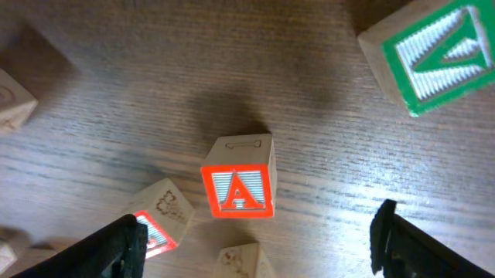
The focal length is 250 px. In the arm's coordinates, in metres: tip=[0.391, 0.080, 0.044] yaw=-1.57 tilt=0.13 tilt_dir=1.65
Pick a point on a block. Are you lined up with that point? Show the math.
Block: pixel (240, 165)
Going straight down, the gripper lands at: (251, 196)
Offset right in the picture ≈ -0.005 m
Offset up in the picture ≈ 0.016 m
Picture right, in the arm's axes = (cos(yaw), sin(yaw)) = (cos(-1.57), sin(-1.57)) = (0.001, -1.000)
Picture up, in the arm's axes = (-sin(yaw), cos(yaw)) = (1.000, 0.001)
Move = offset right × picture right + offset up × picture up = -0.005 × (0.001, -1.000) + 0.016 × (1.000, 0.001) = (0.016, 0.005) m
Goal = tip + move = (0.391, 0.080) + (0.016, 0.005) = (0.407, 0.085) m
Distance to move = √(0.016² + 0.005²) = 0.017 m
Lined up (within 0.02 m)? 0.017 < 0.02, so yes
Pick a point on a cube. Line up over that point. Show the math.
Cube: pixel (160, 207)
Going straight down, the gripper lands at: (251, 196)
Offset right in the picture ≈ -0.051 m
Offset up in the picture ≈ -0.021 m
Picture right, in the arm's axes = (cos(yaw), sin(yaw)) = (cos(-1.57), sin(-1.57)) = (0.001, -1.000)
Picture up, in the arm's axes = (-sin(yaw), cos(yaw)) = (1.000, 0.001)
Move = offset right × picture right + offset up × picture up = -0.051 × (0.001, -1.000) + (-0.021) × (1.000, 0.001) = (-0.021, 0.051) m
Goal = tip + move = (0.391, 0.080) + (-0.021, 0.051) = (0.370, 0.131) m
Distance to move = √((-0.021)² + 0.051²) = 0.055 m
Lined up before moving (within 0.02 m)? 0.055 ≥ 0.02, so no
